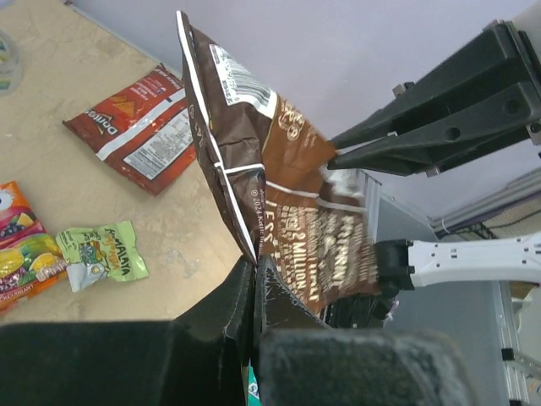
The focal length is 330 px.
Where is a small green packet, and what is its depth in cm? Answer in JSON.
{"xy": [100, 253], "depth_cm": 42.7}
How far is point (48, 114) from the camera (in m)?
0.50
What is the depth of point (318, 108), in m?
0.70
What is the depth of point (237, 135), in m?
0.14
